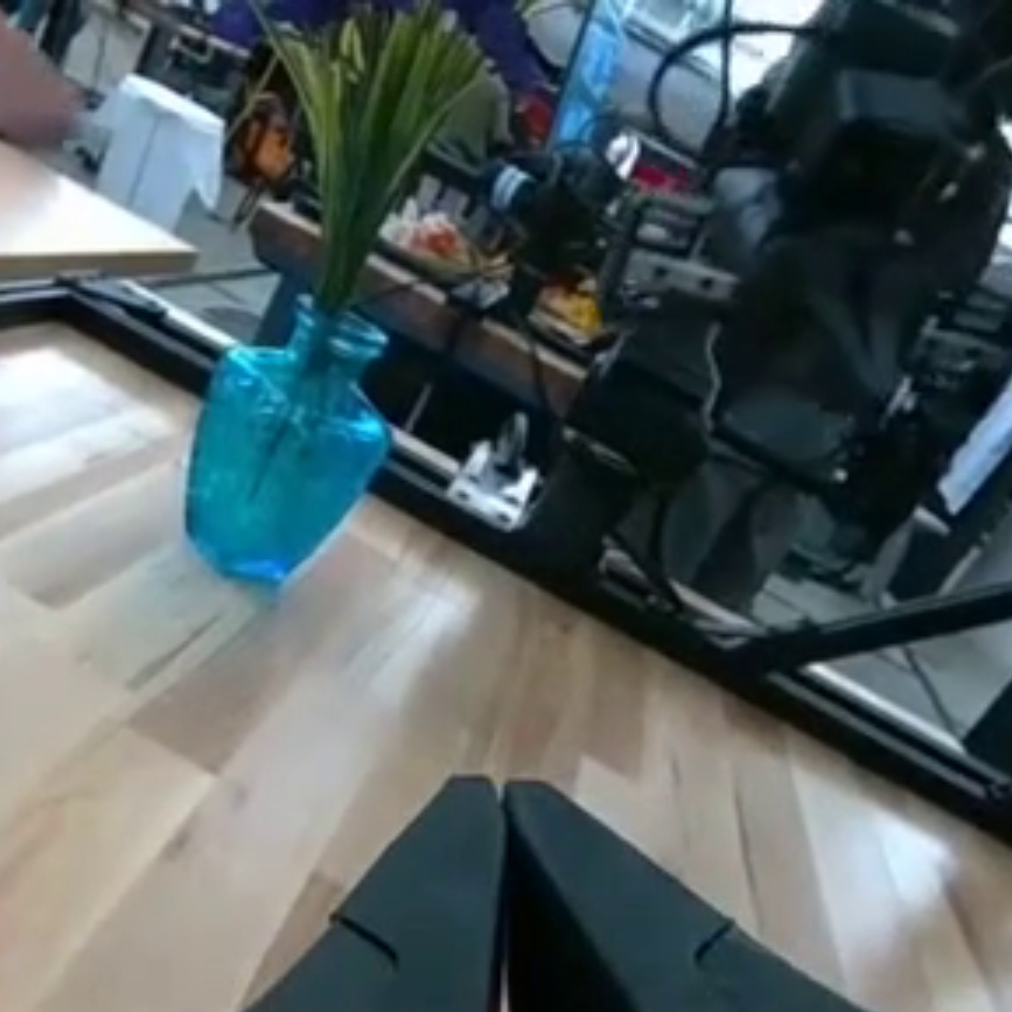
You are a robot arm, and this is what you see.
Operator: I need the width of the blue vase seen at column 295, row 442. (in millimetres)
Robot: 82
